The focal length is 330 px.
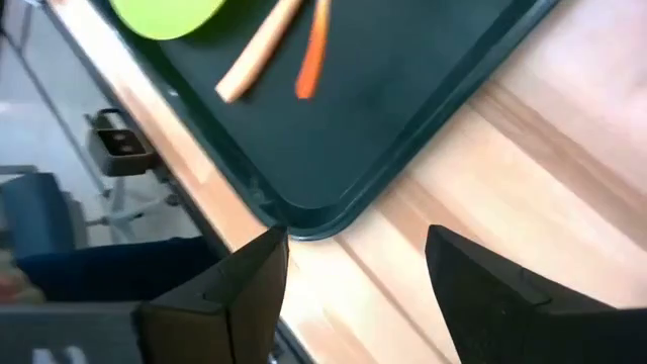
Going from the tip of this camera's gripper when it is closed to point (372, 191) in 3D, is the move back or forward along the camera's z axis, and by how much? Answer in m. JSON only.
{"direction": "forward", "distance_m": 0.106}

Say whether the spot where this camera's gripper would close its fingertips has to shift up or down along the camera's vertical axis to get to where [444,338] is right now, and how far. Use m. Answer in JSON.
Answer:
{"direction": "down", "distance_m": 0.086}

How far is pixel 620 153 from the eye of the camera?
16.4 centimetres

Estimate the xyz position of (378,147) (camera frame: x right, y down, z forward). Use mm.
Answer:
(36, -26, 230)

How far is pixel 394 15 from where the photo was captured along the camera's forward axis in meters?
0.21

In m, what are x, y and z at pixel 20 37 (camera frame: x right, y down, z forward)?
(-2.299, -1.101, 2.458)

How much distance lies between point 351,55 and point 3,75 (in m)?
3.75

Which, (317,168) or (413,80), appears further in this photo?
(317,168)

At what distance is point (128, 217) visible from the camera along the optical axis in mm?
1894

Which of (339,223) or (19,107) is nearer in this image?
(339,223)

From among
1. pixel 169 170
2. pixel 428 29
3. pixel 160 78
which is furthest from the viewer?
pixel 169 170

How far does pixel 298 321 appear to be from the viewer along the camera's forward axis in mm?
289

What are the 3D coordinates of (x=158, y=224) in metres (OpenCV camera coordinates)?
(-0.912, 0.219, 1.776)

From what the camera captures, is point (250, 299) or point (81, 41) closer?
point (250, 299)

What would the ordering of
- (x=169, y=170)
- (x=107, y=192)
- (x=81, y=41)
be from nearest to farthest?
(x=169, y=170)
(x=81, y=41)
(x=107, y=192)

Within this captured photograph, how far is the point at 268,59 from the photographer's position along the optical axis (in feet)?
0.88

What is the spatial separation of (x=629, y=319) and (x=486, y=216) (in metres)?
0.17

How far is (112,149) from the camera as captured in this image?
327mm

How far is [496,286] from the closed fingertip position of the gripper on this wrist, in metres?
0.05

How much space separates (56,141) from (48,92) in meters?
0.35

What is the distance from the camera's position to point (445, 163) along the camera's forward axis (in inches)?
8.20

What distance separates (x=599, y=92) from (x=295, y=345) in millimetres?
284

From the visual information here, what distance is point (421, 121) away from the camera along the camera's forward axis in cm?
19.9

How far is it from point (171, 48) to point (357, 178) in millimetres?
236

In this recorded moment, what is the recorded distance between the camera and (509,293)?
6.4 centimetres

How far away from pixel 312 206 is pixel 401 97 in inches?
4.22

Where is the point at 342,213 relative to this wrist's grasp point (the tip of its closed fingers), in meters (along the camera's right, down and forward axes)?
(0.000, 0.002, 0.120)
